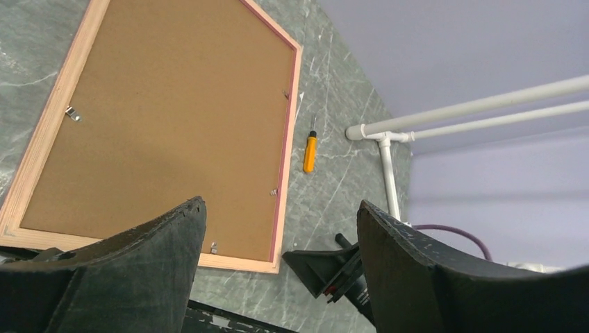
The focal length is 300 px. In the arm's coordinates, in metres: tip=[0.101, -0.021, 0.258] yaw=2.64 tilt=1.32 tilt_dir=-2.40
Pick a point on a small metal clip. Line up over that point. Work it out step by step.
Small metal clip: pixel (70, 111)
Spot straight below the gripper: (96, 225)
Gap right in the picture ≈ -0.042 m
Gap up in the picture ≈ 0.110 m
Picture right, in the arm's axes = (cos(yaw), sin(yaw)) = (cos(2.64), sin(2.64)) = (-0.877, 0.481)
Picture up, in the arm's axes = (-sin(yaw), cos(yaw)) = (-0.481, -0.877)
Move = gap right × picture right + gap up × picture up = -0.042 × (-0.877, 0.481) + 0.110 × (-0.481, -0.877) = (-0.016, -0.117) m
New position = tip + move = (0.101, -0.021) + (-0.016, -0.117) = (0.085, -0.138) m
Length of the move = √((-0.016)² + (-0.117)²) = 0.118 m
Lined up before moving (within 0.02 m)? 0.118 ≥ 0.02, so no
